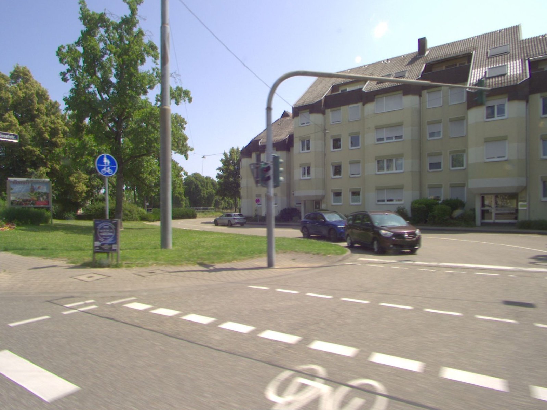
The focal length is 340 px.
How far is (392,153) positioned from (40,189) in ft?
97.9

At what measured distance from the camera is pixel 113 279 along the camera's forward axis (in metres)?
7.80

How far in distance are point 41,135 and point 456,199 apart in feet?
136

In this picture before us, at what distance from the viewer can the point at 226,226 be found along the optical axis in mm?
35963

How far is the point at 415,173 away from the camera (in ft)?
96.8

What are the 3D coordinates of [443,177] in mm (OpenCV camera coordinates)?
(14778, -2320, 29168)

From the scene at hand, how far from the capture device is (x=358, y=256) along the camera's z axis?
12737mm

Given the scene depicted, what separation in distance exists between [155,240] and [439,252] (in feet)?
42.6

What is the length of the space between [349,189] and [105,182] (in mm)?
31098

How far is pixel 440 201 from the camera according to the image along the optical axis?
29433 mm

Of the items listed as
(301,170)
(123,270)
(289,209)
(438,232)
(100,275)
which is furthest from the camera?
(289,209)

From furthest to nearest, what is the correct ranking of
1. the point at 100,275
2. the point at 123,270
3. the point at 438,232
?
the point at 438,232 > the point at 123,270 > the point at 100,275

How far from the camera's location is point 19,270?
27.8ft

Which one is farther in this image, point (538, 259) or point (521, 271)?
point (538, 259)

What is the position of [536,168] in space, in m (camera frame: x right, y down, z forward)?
(17.93, -2.39, 22.86)

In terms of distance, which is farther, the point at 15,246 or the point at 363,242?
the point at 363,242

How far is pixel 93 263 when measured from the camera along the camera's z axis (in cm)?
910

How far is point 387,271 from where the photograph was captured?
29.8ft

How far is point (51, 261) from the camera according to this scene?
9.44 m

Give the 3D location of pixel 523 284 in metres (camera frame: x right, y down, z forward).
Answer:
(5.50, 1.68, 7.34)

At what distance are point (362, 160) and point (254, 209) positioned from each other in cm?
1699

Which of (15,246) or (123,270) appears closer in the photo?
(123,270)

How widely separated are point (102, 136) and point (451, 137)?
2807cm
